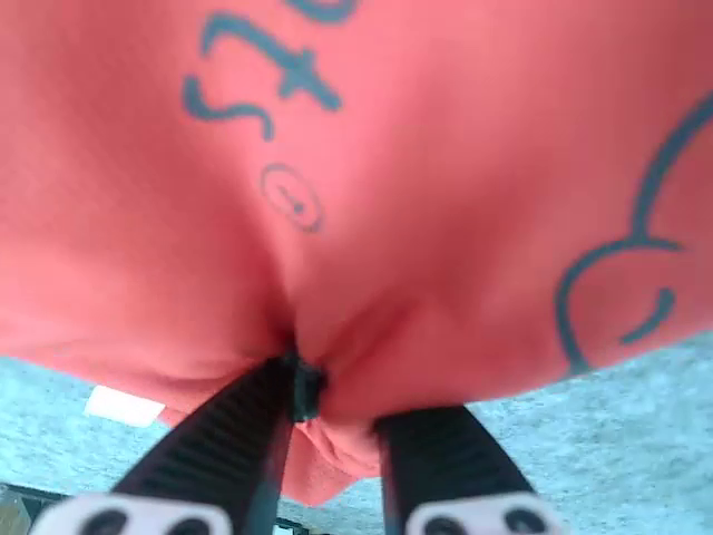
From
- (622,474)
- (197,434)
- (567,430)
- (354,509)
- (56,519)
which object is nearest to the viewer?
(56,519)

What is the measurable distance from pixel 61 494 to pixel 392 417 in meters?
0.215

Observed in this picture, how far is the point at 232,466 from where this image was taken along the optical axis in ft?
0.281

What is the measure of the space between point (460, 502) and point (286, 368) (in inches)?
2.16

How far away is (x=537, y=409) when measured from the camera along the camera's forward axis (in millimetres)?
140

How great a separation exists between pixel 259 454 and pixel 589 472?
12.9 cm

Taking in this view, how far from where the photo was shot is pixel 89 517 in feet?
0.225

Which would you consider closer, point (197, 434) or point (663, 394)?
point (197, 434)

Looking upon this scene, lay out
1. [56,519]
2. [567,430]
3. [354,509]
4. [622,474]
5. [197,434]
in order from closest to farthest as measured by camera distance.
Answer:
[56,519] → [197,434] → [567,430] → [622,474] → [354,509]

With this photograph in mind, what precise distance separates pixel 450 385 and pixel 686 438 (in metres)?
0.086

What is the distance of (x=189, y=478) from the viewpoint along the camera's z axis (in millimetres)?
81

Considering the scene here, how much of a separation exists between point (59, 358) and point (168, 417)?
41 mm

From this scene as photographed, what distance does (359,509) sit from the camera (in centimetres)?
22.1

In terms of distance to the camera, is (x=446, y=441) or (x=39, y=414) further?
(x=39, y=414)

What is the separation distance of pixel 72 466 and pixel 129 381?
3.96 inches

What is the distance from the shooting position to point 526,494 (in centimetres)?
7.9

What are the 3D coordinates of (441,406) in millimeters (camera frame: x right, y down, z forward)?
(16, 29, 106)

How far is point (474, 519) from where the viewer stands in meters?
0.073

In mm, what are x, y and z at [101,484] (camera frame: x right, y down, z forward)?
(-118, 96, 224)

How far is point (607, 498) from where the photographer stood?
18.9cm

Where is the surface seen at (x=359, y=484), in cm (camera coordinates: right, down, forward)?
(-0.3, 8.5, 19.8)

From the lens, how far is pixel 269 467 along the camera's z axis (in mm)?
90

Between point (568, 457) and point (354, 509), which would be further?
point (354, 509)
